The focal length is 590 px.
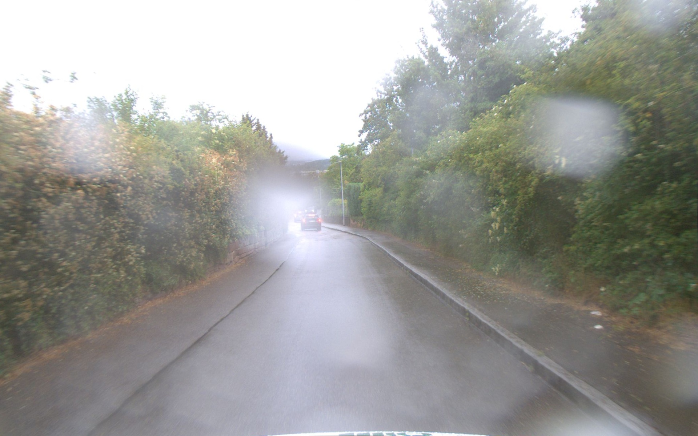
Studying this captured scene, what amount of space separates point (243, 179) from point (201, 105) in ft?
7.41

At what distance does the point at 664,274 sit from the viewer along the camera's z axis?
662 centimetres

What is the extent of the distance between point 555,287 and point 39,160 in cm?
745

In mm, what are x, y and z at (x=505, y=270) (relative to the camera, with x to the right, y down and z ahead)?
(2953, 1040, 11489)

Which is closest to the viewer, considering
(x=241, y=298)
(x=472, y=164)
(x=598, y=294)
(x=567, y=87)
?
(x=567, y=87)

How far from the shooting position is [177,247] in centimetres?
1142

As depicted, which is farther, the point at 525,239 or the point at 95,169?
the point at 525,239

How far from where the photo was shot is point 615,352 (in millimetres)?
6043

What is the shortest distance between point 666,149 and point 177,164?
7275 mm

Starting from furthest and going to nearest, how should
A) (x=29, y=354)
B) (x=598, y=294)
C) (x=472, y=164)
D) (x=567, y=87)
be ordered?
1. (x=472, y=164)
2. (x=598, y=294)
3. (x=567, y=87)
4. (x=29, y=354)

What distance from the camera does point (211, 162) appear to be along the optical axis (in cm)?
1426

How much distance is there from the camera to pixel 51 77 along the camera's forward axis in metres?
4.35

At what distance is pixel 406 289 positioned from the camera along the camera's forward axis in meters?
13.0

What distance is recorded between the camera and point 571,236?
9704 mm

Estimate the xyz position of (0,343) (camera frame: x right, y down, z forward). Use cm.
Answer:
(-328, 114, 544)

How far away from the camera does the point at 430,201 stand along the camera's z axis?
18736 millimetres

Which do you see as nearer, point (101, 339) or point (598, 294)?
point (101, 339)

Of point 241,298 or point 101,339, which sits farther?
point 241,298

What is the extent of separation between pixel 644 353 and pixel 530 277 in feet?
16.0

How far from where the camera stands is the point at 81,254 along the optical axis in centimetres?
725

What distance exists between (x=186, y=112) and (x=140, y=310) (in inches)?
402

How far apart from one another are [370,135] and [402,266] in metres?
20.4

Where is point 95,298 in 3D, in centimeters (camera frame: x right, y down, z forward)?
(-336, 104, 761)
